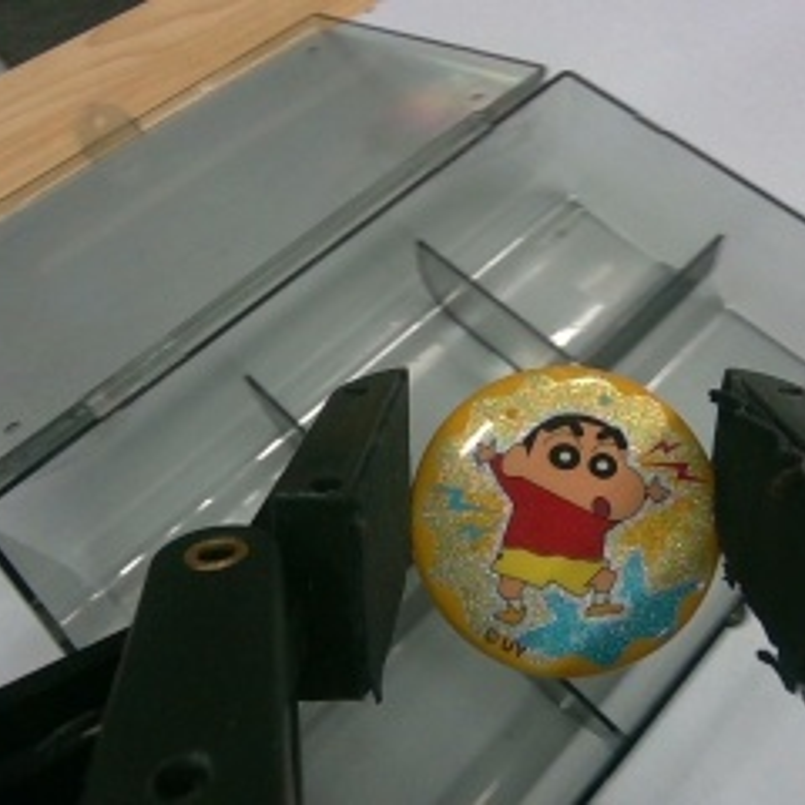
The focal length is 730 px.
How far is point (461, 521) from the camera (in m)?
0.089
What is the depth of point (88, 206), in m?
0.235
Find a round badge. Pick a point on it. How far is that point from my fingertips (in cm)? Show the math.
Where the fingertips would meet: at (558, 451), depth ≈ 11.4 cm
Round badge: at (561, 494), depth ≈ 8.9 cm
Ahead = object depth − fingertip depth = 8.9 − 11.4 = -2.5 cm
Right of the fingertips ≈ -0.2 cm
Down from the fingertips ≈ 0.4 cm
Distance = √(ahead² + right² + down²) = √((-2.5)² + (-0.2)² + 0.4²) = 2.5 cm
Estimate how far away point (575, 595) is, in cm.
8.5
